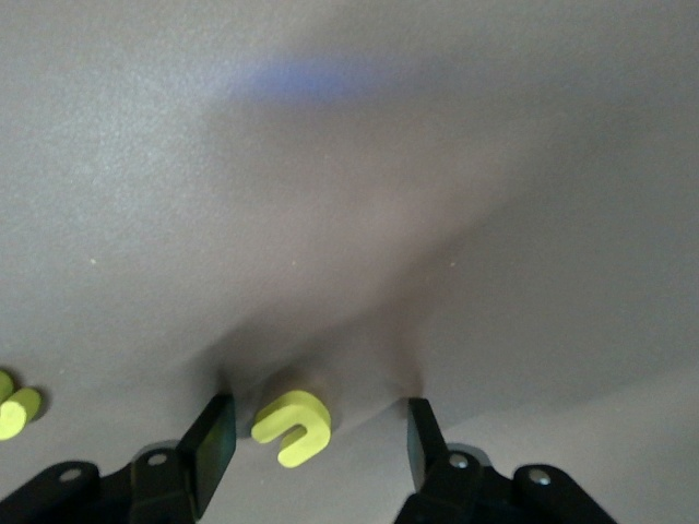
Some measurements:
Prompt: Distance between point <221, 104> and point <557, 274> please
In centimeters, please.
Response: That's roughly 11.7 cm.

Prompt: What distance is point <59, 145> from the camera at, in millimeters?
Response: The camera is 120 mm from point <59, 145>.

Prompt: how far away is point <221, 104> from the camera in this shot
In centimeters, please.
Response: It's 11.8 cm away.

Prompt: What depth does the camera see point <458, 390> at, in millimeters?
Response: I'd estimate 152 mm.

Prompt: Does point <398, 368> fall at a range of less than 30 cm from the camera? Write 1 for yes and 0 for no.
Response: 1

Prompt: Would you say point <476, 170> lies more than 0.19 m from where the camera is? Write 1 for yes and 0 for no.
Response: 0

